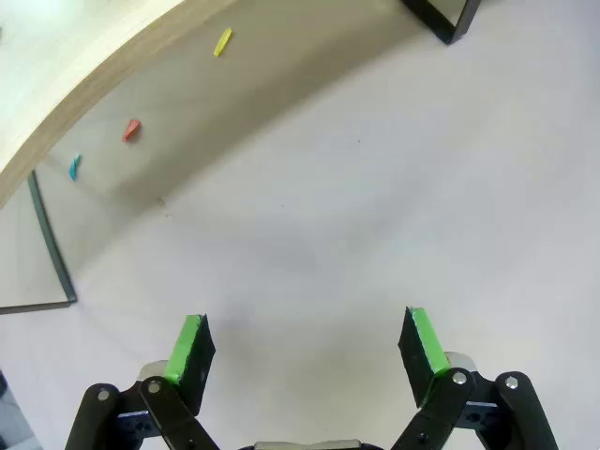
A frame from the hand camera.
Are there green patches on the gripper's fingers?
Yes, on both fingers.
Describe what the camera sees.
An open black gripper with green on its fingers is above a pale, mostly bare surface. A few small colourful pieces lie near a curved, light wood-coloured edge at the upper left. Parts of dark-edged objects show at the left and at the top.
What's the as-the-crow-flies distance from the yellow scrap located at (x=222, y=42) to the red scrap located at (x=131, y=129)? No need to be exact.
11 cm
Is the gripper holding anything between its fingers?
No, the space between the fingers is empty.
